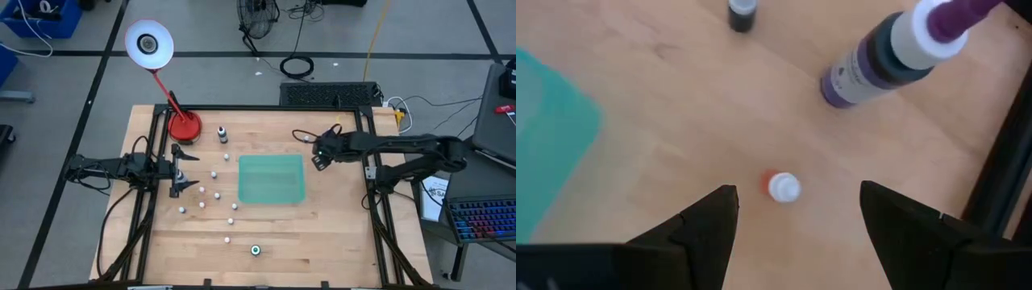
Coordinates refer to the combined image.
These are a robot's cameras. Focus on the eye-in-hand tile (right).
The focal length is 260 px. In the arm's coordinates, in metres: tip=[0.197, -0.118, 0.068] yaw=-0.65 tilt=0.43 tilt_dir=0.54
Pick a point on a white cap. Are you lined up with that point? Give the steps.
White cap: at (782, 187)
Going straight down, the gripper lands at: (774, 179)
Gap right in the image: about 0.005 m
Gap up in the image: about -0.005 m
Image right, in the arm's axes = (cos(yaw), sin(yaw)) = (cos(-0.65), sin(-0.65)) = (0.796, -0.605)
Image up, in the arm's axes = (-sin(yaw), cos(yaw)) = (0.605, 0.796)
Move = gap right * image right + gap up * image up = 0.005 * (0.796, -0.605) + (-0.005) * (0.605, 0.796) = (0.001, -0.007) m
New position = tip + move = (0.197, -0.118) + (0.001, -0.007) = (0.198, -0.125) m
Length of the move = sqrt(0.001^2 + (-0.007)^2) = 0.007 m
Lined up (within 0.02 m)? 0.007 < 0.02, so yes
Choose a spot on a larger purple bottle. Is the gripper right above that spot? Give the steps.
Larger purple bottle: at (895, 53)
Going straight down, the gripper lands at: (774, 179)
Gap right in the image: about 0.044 m
Gap up in the image: about 0.061 m
Image right, in the arm's axes = (cos(yaw), sin(yaw)) = (cos(-0.65), sin(-0.65)) = (0.796, -0.605)
Image up, in the arm's axes = (-sin(yaw), cos(yaw)) = (0.605, 0.796)
Move = gap right * image right + gap up * image up = 0.044 * (0.796, -0.605) + 0.061 * (0.605, 0.796) = (0.072, 0.022) m
New position = tip + move = (0.197, -0.118) + (0.072, 0.022) = (0.269, -0.096) m
Length of the move = sqrt(0.072^2 + 0.022^2) = 0.075 m
Lined up (within 0.02 m)? 0.075 >= 0.02, so no
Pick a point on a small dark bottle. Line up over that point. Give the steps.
Small dark bottle: at (743, 15)
Going straight down, the gripper lands at: (774, 179)
Gap right in the image: about -0.020 m
Gap up in the image: about 0.106 m
Image right, in the arm's axes = (cos(yaw), sin(yaw)) = (cos(-0.65), sin(-0.65)) = (0.796, -0.605)
Image up, in the arm's axes = (-sin(yaw), cos(yaw)) = (0.605, 0.796)
Move = gap right * image right + gap up * image up = -0.020 * (0.796, -0.605) + 0.106 * (0.605, 0.796) = (0.048, 0.096) m
New position = tip + move = (0.197, -0.118) + (0.048, 0.096) = (0.245, -0.022) m
Length of the move = sqrt(0.048^2 + 0.096^2) = 0.107 m
Lined up to begin with (within 0.02 m)? 0.107 >= 0.02, so no
